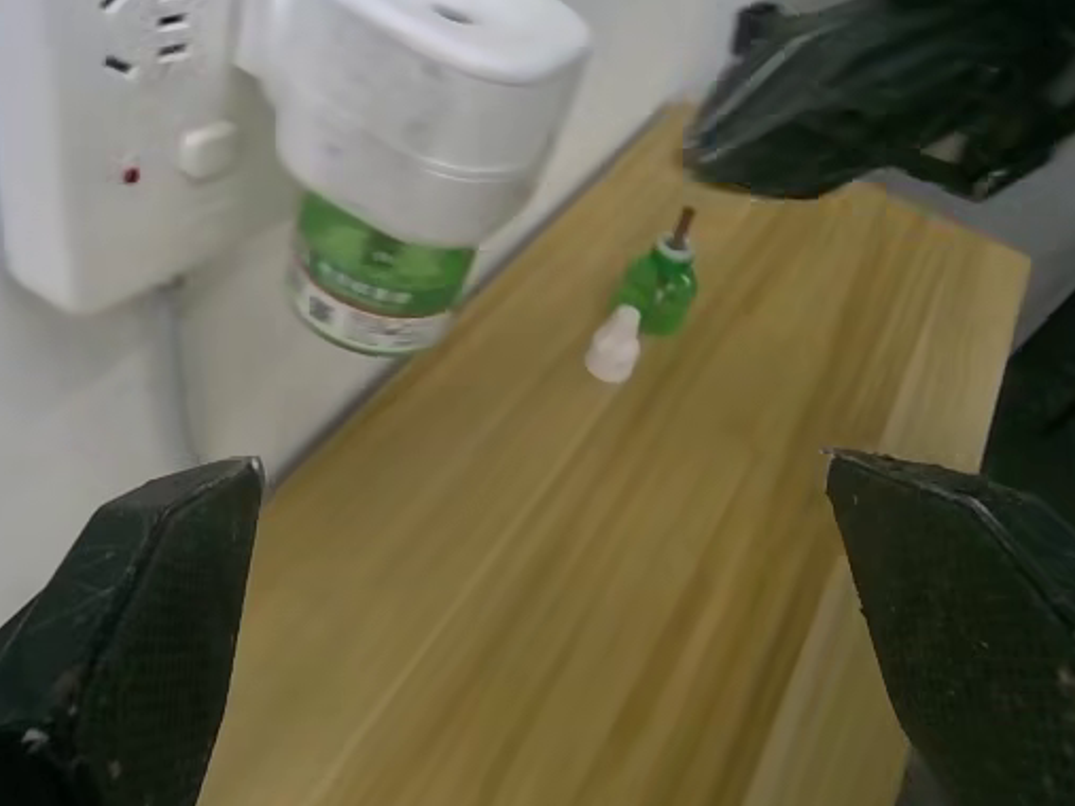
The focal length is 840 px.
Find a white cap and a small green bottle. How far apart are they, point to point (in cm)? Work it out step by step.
White cap: at (611, 342), depth ≈ 43.5 cm
Small green bottle: at (660, 281), depth ≈ 44.8 cm
Offset in the image plane ≈ 4.4 cm
Depth offset = 44.8 − 43.5 = 1.3 cm
Straight-line distance = √(offset in the image plane² + depth offset²) = √(4.4² + 1.3²) = 4.6 cm
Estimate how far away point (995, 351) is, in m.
0.52
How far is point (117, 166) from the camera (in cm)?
17.4
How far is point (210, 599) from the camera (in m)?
0.08
